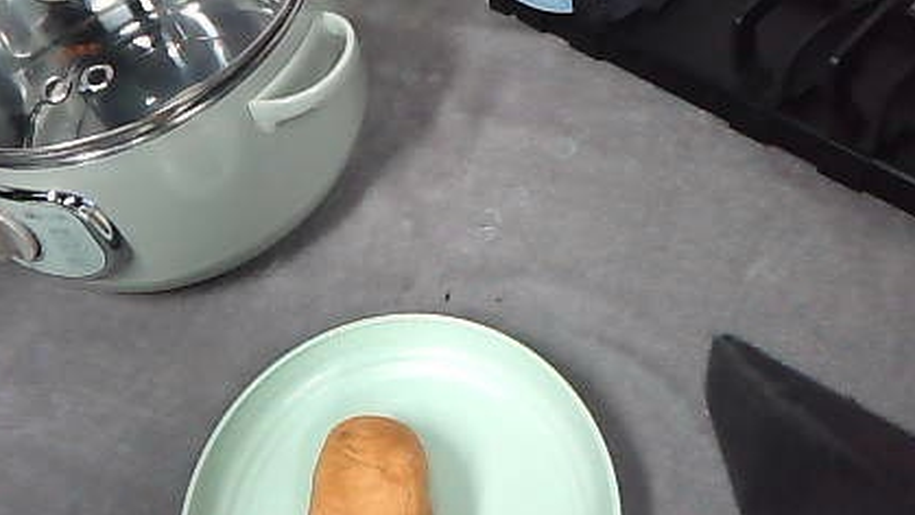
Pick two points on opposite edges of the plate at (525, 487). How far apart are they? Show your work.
True span ≈ 19.7 cm
Opposite edges: (188, 487), (616, 487)
Span in pixels = 616 - 188 = 428 px
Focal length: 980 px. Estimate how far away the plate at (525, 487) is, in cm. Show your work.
Depth = focal length · true span / span in pixels = 980 · 19.7 / 428 = 45.1 cm
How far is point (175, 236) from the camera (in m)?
0.53
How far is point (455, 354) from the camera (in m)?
0.50
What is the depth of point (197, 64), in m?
0.62
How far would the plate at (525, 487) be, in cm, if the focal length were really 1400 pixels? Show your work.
Depth = focal length · true span / span in pixels = 1400 · 19.7 / 428 = 64.4 cm
